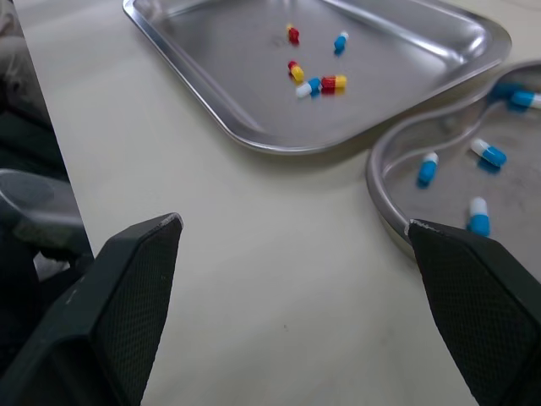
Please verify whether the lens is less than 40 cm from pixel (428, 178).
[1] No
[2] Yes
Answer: 2
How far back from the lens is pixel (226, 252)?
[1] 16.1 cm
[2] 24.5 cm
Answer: 1
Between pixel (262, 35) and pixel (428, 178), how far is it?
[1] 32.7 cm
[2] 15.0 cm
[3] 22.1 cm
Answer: 3
